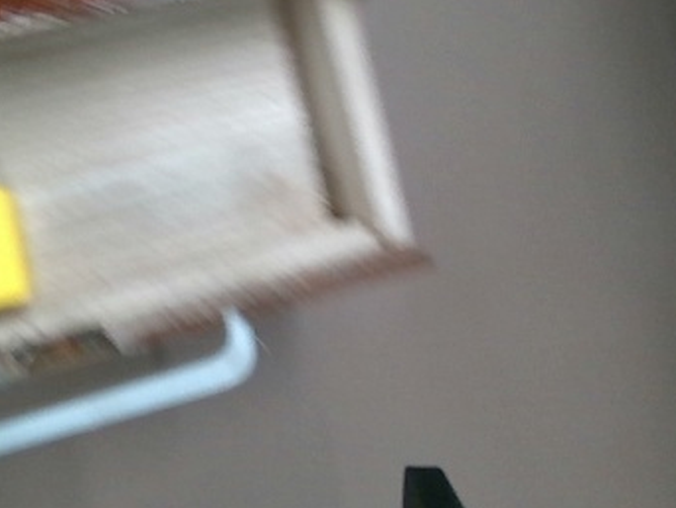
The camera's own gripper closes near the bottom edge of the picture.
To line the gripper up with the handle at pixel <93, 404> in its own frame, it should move 5.4 cm left and 5.5 cm down.
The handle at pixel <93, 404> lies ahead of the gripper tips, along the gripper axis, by 19.0 cm.
